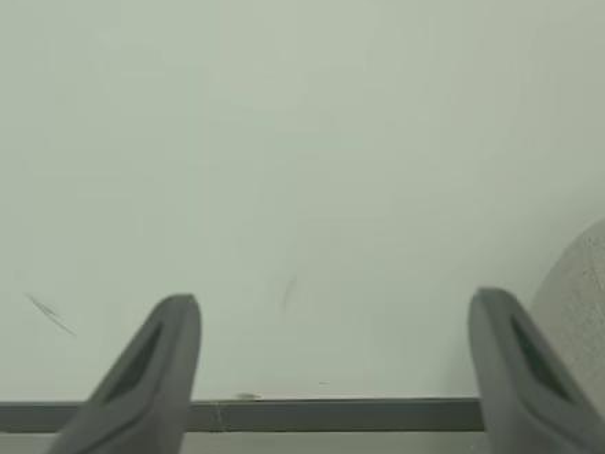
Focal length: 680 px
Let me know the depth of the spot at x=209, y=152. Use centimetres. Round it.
53 centimetres.
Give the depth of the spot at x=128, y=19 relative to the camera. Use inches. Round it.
20 inches.
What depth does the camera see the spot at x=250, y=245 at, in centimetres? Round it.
56 centimetres.
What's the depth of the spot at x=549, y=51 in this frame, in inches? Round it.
19 inches.
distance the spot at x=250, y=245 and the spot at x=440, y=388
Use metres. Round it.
0.22 metres.
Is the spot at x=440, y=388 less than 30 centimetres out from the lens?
No.
